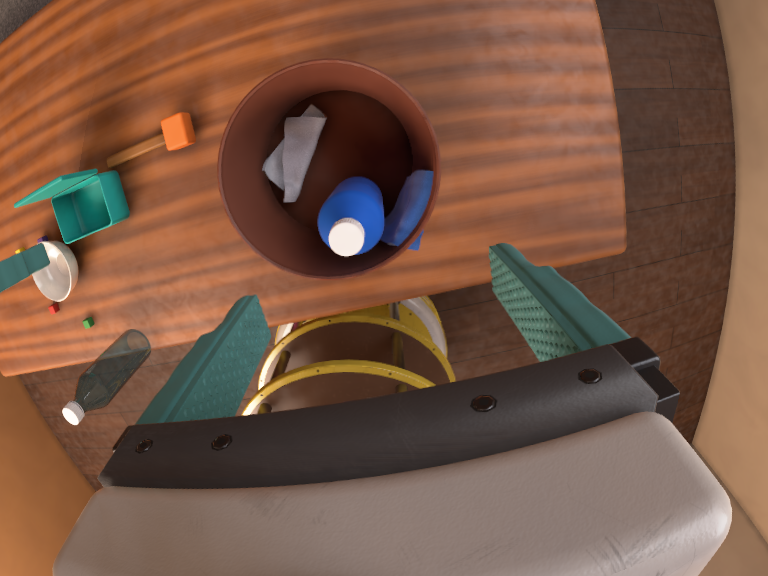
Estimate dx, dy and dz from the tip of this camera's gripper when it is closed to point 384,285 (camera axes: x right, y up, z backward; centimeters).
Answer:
(0.5, 0.7, -46.1)

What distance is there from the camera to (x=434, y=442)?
6.1 cm

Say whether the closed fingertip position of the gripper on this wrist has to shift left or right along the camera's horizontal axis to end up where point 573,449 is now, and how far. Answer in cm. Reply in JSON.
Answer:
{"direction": "right", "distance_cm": 3.2}

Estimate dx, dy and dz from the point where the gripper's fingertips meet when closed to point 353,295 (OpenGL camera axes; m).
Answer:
(-0.046, -0.010, -0.467)

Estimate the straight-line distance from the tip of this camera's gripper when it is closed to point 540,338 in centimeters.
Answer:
8.4

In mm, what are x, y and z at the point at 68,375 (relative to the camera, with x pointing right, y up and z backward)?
(-1654, -459, -1597)

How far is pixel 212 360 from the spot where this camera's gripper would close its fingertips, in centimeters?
8.3

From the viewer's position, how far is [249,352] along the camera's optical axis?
161 mm

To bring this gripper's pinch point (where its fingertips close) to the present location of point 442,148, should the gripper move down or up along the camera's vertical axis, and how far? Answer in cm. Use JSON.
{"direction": "up", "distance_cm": 21.1}

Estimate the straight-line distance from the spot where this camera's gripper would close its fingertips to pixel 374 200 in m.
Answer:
0.269

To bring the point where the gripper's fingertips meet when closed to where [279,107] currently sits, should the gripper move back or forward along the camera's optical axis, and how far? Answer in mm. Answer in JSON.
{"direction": "forward", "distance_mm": 309}

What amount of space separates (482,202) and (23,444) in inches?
103.39

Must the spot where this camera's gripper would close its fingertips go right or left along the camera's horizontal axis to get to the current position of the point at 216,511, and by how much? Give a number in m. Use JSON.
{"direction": "left", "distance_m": 0.022}

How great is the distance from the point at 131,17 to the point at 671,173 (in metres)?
1.788

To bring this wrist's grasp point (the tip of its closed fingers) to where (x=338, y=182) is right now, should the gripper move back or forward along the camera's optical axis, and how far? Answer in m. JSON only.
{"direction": "forward", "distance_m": 0.393}

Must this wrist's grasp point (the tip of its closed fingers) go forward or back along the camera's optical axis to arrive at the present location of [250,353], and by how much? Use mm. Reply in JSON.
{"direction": "back", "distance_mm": 23}

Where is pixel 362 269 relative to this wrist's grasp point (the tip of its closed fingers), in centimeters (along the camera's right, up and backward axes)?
(-2.2, 2.5, -29.1)

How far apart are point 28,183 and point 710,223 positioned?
2324 millimetres

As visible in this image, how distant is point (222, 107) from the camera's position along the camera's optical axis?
0.534 m

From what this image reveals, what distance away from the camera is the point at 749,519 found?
122.8 centimetres
